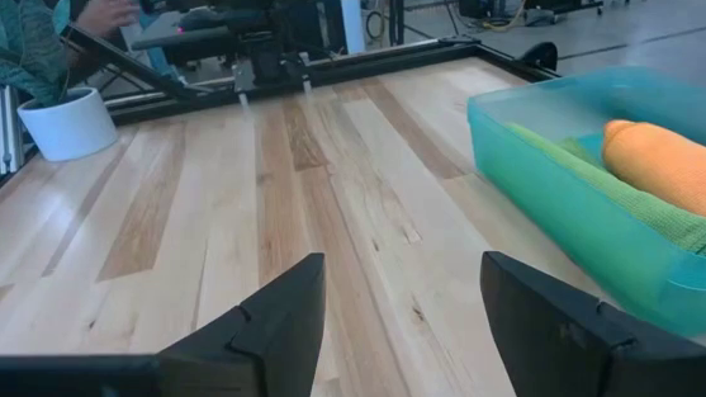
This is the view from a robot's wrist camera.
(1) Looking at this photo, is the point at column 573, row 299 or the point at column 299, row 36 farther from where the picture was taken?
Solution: The point at column 299, row 36, I'd say.
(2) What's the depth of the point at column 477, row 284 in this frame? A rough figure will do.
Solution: Estimated at 28 centimetres.
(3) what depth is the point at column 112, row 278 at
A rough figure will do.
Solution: Estimated at 34 centimetres.
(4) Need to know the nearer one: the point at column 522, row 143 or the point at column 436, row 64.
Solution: The point at column 522, row 143 is nearer.
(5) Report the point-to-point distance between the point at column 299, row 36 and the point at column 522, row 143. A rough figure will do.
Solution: I get 58 centimetres.
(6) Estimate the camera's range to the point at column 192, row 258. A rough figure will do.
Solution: Approximately 35 centimetres.
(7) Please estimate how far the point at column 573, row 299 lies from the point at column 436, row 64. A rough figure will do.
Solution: I get 72 centimetres.
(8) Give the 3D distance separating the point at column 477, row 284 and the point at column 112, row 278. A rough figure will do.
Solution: 29 centimetres or so.
